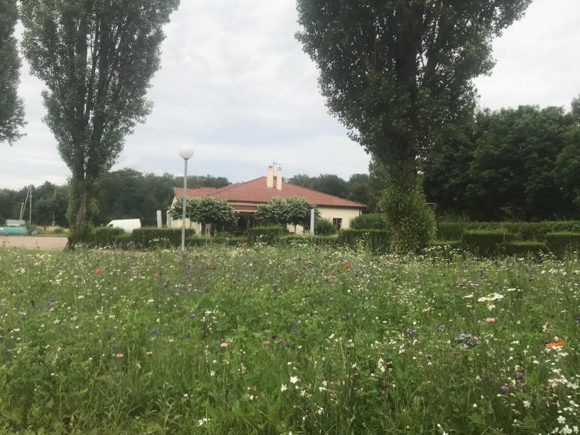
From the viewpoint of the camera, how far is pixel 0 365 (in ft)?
9.93

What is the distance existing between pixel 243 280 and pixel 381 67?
30.4 ft

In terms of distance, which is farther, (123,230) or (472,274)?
(123,230)

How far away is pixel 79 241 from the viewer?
15.6 metres

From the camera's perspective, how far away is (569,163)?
29258mm

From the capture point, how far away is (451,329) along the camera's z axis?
3198 mm

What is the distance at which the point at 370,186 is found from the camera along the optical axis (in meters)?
44.9

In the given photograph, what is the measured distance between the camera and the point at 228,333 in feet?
12.2

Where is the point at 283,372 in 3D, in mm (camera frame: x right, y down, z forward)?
(-39, 921, 2638)

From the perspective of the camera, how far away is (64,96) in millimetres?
15109

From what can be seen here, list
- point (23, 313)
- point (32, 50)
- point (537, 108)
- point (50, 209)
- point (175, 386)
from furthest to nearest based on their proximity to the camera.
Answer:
point (50, 209), point (537, 108), point (32, 50), point (23, 313), point (175, 386)

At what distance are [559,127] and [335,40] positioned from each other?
27178 mm

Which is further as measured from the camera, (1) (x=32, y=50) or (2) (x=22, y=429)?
(1) (x=32, y=50)

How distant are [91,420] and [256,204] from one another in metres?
33.7

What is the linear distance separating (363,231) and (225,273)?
43.6 ft

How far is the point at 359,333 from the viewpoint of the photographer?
3.30 m

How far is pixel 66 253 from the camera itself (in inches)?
315

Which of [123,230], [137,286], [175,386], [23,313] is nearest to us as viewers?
[175,386]

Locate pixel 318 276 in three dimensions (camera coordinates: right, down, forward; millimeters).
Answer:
(340, 719, 5359)

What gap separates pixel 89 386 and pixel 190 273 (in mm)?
2885

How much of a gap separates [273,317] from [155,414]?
1449 mm

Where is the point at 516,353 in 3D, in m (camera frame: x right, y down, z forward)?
(1.30, 0.78, 2.59)

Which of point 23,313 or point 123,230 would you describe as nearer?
point 23,313
